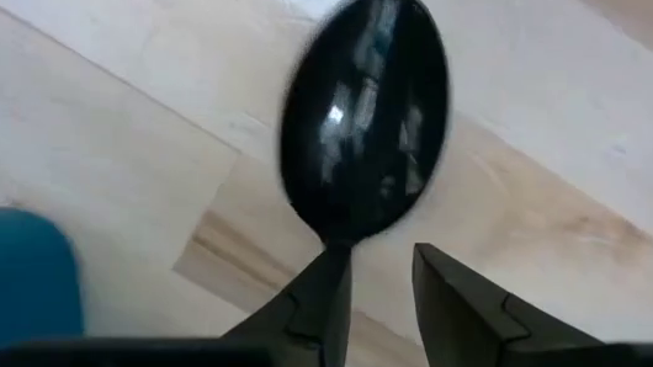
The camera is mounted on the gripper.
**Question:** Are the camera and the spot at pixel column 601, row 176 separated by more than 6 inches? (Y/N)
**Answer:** N

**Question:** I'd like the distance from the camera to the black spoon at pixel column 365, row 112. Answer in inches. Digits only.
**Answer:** 4.0

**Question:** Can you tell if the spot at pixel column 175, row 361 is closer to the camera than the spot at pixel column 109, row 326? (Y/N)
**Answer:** Y

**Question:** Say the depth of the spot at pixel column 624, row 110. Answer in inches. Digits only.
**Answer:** 4.4

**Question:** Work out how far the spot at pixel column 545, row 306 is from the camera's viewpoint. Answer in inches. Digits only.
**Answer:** 4.8

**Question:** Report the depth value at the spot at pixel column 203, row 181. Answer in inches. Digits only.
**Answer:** 4.8

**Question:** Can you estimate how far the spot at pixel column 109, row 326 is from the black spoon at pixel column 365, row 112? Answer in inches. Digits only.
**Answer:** 4.2

